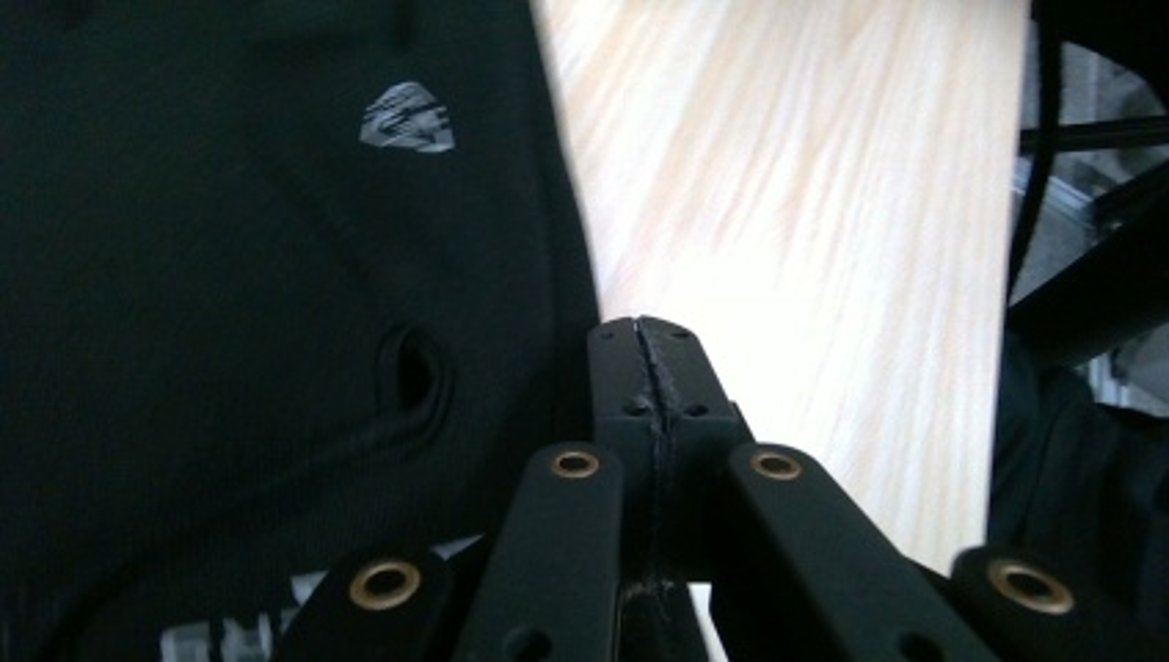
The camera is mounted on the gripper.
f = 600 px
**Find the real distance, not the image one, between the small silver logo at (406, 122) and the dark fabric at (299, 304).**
Best guess: 5 centimetres.

